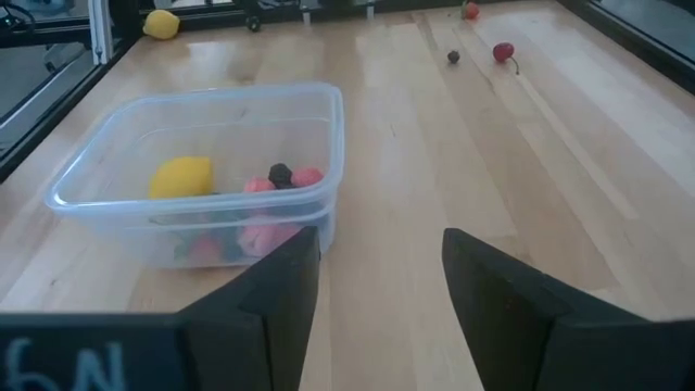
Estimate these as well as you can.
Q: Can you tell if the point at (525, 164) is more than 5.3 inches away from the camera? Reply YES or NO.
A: YES.
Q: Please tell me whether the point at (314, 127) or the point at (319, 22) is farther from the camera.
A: The point at (319, 22).
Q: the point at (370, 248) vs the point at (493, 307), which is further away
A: The point at (370, 248).
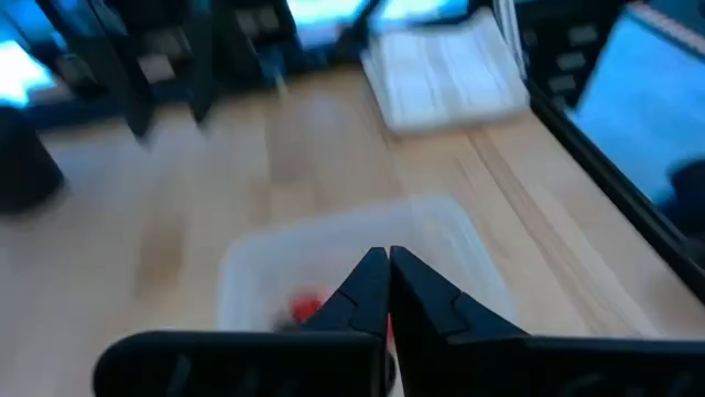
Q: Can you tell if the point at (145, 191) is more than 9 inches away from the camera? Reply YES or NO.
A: YES.
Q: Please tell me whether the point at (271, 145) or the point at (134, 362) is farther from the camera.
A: The point at (271, 145).
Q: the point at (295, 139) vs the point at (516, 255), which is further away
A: The point at (295, 139).
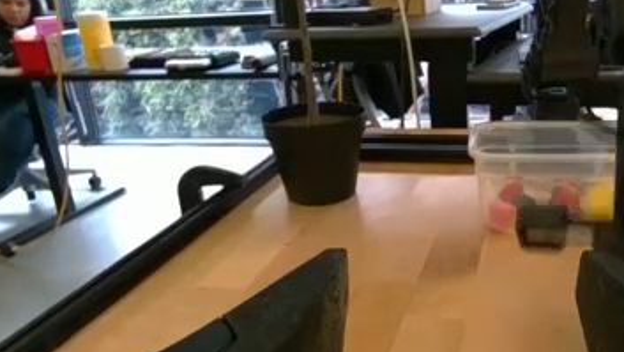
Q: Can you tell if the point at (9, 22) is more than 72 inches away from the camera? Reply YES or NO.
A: YES.
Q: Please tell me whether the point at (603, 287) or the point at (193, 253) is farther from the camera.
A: The point at (193, 253).
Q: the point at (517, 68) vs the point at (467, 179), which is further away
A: The point at (517, 68).
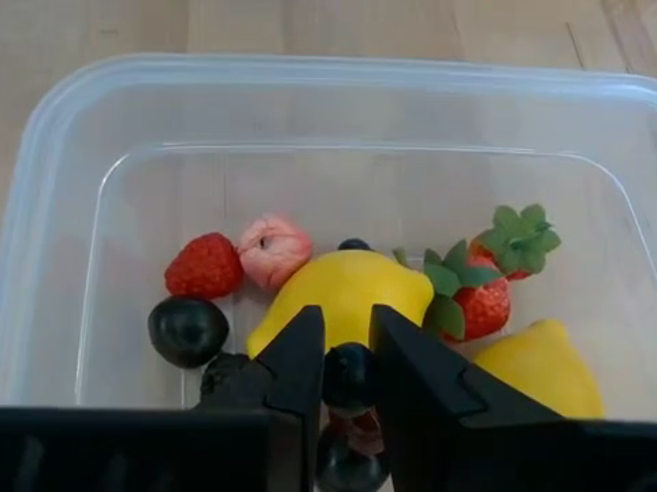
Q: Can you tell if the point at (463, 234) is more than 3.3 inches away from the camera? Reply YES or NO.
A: YES.
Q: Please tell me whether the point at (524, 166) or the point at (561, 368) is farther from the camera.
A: The point at (524, 166).
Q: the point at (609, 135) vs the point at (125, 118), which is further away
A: The point at (609, 135).
